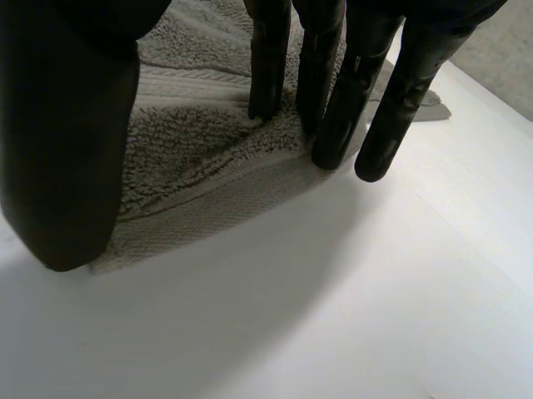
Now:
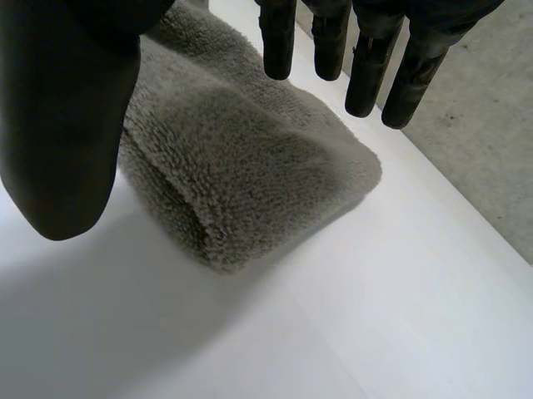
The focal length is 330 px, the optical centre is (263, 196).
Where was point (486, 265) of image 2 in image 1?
[523, 145]
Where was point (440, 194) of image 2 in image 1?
[471, 93]
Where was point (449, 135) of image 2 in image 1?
[479, 38]
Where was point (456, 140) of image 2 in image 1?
[487, 42]
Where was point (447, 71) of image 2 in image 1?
out of view
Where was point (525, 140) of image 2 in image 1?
out of view
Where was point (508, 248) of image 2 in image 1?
out of view
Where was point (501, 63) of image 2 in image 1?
out of view
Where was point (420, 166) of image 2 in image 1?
[449, 71]
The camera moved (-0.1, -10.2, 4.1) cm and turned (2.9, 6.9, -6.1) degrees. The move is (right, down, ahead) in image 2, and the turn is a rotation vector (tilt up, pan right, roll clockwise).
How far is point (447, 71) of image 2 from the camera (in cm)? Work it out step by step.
In image 1: out of view, so can't triangulate
Depth ≈ 57.5 cm
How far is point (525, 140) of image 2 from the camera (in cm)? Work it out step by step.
In image 1: out of view, so can't triangulate
Depth ≈ 53.3 cm
